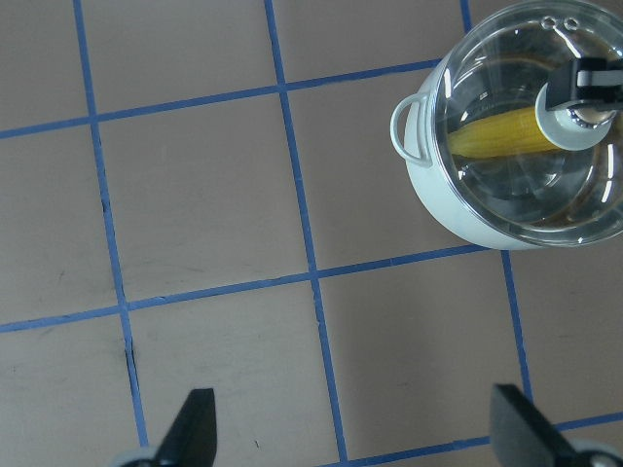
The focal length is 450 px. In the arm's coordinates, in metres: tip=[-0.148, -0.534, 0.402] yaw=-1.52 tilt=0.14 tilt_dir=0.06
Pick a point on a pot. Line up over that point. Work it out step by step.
Pot: pixel (455, 215)
Going straight down, the gripper lands at: (325, 291)
Error right in the image ≈ 0.135 m
Error up in the image ≈ 0.087 m
Image right, in the arm's axes = (cos(yaw), sin(yaw)) = (cos(-1.52), sin(-1.52)) = (0.051, -0.999)
Image up, in the arm's axes = (-sin(yaw), cos(yaw)) = (0.999, 0.051)
Move = error right * image right + error up * image up = 0.135 * (0.051, -0.999) + 0.087 * (0.999, 0.051) = (0.094, -0.130) m
Target = tip + move = (-0.148, -0.534) + (0.094, -0.130) = (-0.054, -0.664) m
Length of the move = sqrt(0.094^2 + (-0.130)^2) = 0.160 m
Lined up before the move (within 0.02 m)? 0.160 >= 0.02, so no
